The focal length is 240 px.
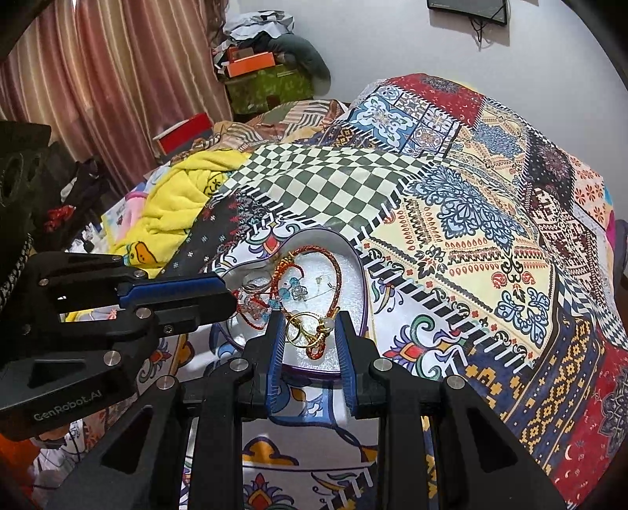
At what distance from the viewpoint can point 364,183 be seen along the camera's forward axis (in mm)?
215

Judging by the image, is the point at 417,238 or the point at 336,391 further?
the point at 417,238

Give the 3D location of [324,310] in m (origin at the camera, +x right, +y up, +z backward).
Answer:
(0.011, -0.031, -0.147)

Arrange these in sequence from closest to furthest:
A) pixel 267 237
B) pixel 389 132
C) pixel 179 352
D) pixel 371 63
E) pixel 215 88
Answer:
pixel 179 352 → pixel 267 237 → pixel 389 132 → pixel 371 63 → pixel 215 88

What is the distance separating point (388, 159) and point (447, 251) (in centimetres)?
12.7

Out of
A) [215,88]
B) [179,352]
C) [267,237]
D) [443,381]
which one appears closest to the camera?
[443,381]

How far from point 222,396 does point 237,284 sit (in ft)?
0.341

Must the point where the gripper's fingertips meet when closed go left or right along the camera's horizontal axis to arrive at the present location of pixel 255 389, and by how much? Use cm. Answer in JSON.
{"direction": "left", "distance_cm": 1.7}

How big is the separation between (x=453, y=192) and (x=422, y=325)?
13.4cm

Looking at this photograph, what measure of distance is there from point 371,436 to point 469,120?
0.617 m

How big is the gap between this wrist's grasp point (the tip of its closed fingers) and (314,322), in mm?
14

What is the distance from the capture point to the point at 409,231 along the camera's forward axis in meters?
0.182

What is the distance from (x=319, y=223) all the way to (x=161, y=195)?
1.213 ft

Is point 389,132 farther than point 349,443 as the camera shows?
Yes

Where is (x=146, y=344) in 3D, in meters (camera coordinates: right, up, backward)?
(-0.062, -0.033, -0.076)

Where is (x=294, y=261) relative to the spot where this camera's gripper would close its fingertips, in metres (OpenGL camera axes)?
(-0.009, 0.035, -0.039)

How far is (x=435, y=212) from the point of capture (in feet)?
0.602

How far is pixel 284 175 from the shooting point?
0.236m

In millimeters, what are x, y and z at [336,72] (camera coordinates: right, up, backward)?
(198, 1231, -1237)

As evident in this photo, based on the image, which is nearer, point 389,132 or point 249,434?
point 249,434

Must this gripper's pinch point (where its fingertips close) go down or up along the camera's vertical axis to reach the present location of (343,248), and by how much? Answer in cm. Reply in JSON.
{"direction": "up", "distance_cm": 4.4}

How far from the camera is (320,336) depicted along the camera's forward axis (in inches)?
5.33

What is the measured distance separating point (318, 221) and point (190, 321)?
0.466 ft

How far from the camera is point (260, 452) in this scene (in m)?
0.110

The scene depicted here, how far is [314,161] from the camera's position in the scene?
250 millimetres

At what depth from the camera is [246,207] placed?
0.240m

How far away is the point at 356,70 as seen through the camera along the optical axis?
1145mm
